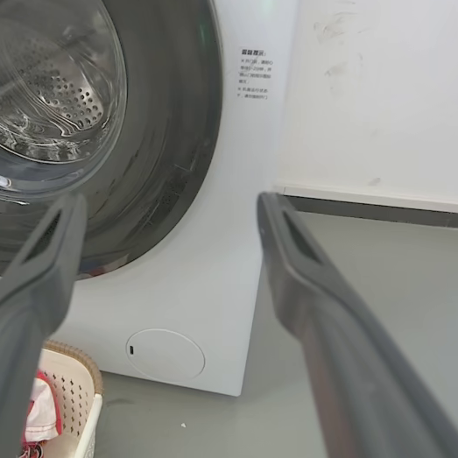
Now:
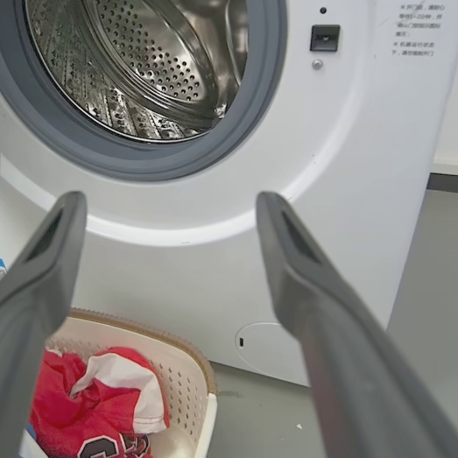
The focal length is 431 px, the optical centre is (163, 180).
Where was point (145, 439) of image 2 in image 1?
[38, 447]
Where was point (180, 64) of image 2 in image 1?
[84, 94]
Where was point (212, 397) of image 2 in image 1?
[96, 404]
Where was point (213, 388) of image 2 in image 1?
[100, 396]
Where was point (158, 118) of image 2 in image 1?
[59, 142]
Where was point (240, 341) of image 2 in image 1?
[130, 348]
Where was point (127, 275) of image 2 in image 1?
hidden
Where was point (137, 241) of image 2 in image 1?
hidden
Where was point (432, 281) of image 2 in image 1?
hidden
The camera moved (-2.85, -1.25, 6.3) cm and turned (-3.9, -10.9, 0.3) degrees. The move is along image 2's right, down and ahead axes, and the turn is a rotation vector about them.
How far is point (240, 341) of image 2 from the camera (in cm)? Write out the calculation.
In image 1: (130, 348)
Lens distortion: small
Without the rotation = (130, 348) rotated by (3.9, 10.9, -0.3) degrees = (213, 315)
Disparity in x = 213 − 240 = -27 px
Pixels from centre = 213 − 163 = 50 px
Depth = (focal length × move right − pixels from centre × move ahead) ÷ disparity = (431 × (-2.85) − 50 × 6.3) ÷ (-27) = (-1228.35 − 315) ÷ (-27) = -1543.35 ÷ (-27) = 57.2 cm
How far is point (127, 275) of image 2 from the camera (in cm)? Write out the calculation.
In image 1: hidden, so can't triangulate
Depth by eye ≈ 57.7 cm
